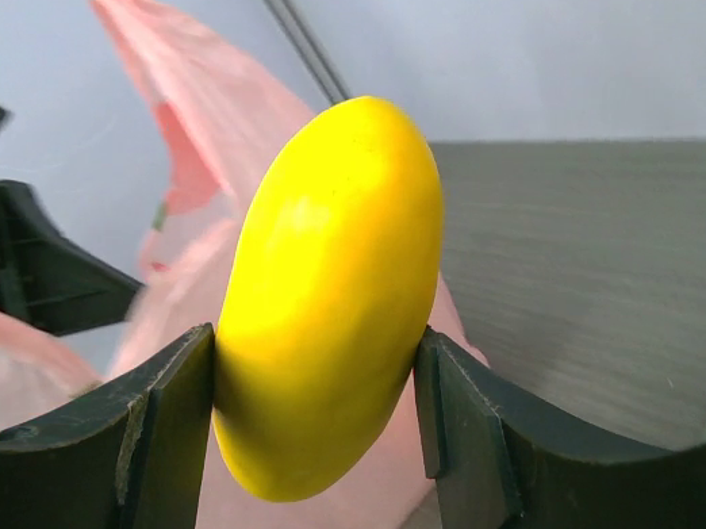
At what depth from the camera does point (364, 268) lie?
4.56 inches

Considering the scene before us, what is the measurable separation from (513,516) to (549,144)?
64.0 centimetres

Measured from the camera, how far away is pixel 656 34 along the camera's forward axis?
0.48 metres

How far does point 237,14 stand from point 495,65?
1.217ft

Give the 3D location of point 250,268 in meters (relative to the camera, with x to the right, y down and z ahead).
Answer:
(-0.024, 0.001, 0.122)

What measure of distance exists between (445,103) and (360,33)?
15.2 centimetres

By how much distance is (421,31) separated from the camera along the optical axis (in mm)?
658

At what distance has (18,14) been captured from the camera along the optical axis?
59.6 centimetres

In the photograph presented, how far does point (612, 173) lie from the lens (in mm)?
563

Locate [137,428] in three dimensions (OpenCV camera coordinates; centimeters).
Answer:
(-3.6, 2.7, 8.6)

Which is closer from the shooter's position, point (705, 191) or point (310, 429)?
point (310, 429)

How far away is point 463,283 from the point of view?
57.0cm

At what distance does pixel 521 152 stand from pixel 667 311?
311mm

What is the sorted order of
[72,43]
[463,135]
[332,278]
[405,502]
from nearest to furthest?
[332,278] → [405,502] → [72,43] → [463,135]

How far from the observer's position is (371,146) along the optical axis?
124 mm

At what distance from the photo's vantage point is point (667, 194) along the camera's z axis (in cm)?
50.5

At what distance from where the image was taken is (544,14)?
1.749 feet

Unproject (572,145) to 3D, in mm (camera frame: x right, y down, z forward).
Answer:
(255, -138, 629)

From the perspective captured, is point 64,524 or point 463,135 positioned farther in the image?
point 463,135

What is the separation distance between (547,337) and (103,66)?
1.988 ft

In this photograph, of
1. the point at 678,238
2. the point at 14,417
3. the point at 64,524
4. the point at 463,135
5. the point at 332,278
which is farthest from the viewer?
the point at 463,135

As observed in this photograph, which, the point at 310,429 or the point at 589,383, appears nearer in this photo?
the point at 310,429

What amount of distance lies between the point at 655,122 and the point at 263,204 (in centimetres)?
53.8
